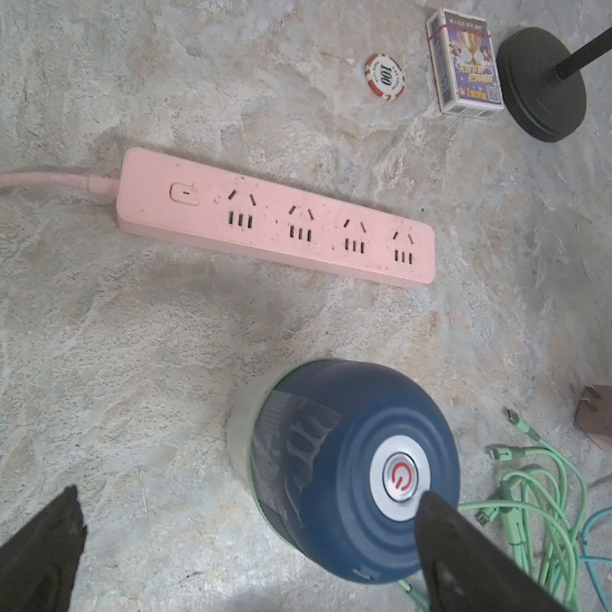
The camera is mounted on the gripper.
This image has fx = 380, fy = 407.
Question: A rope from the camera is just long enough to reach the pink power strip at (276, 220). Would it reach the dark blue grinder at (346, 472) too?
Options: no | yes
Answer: yes

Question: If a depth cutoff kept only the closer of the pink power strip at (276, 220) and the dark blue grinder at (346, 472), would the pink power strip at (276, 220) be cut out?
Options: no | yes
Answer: yes

